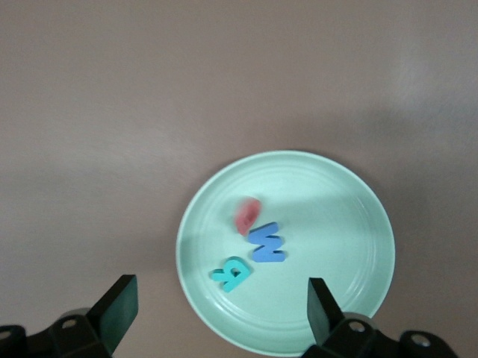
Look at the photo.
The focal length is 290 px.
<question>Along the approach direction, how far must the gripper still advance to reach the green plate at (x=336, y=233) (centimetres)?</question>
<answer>11.6 centimetres</answer>
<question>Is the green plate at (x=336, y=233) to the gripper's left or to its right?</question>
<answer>Right</answer>
